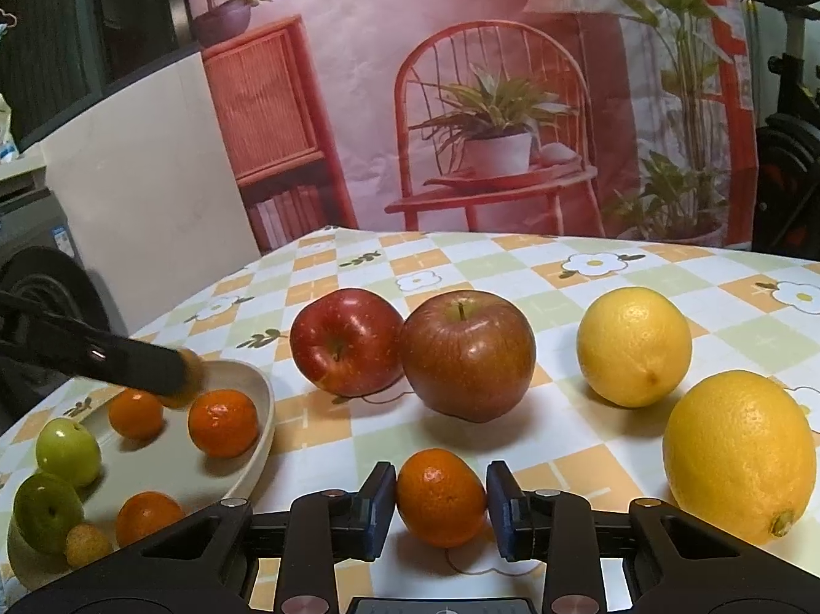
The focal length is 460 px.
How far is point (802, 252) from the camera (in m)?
0.933
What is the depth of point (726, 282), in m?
0.303
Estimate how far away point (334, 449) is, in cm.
23.2
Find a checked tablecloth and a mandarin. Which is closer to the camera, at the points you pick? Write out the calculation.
Checked tablecloth: pixel (586, 471), depth ≈ 18.6 cm
Mandarin: pixel (441, 498), depth ≈ 14.0 cm
Compare the depths: 14.0 < 18.6
Closer: mandarin
